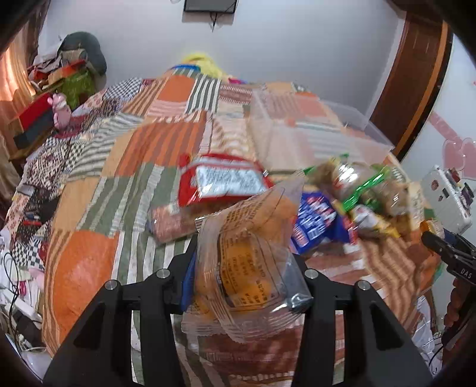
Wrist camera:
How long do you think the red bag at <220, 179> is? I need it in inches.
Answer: Best guess, 4.1in.
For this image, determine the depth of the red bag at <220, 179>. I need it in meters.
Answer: 0.198m.
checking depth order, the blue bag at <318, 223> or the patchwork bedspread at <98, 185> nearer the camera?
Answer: The blue bag is closest.
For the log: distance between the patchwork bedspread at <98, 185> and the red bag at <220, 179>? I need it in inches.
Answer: Straight line: 9.8in.
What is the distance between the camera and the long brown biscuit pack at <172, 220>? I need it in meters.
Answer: Maybe 0.199m.
